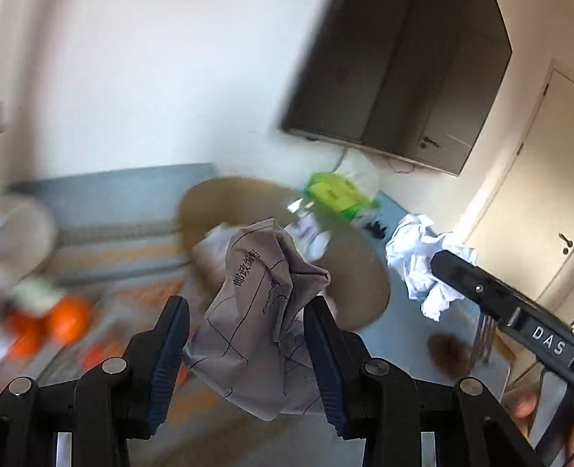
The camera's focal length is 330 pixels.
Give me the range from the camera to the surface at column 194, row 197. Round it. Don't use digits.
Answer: Thirty-seven centimetres.
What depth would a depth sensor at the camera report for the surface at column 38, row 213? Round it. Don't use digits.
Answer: Twenty-nine centimetres.
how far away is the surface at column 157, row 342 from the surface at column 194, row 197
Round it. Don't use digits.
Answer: Thirty-one centimetres.
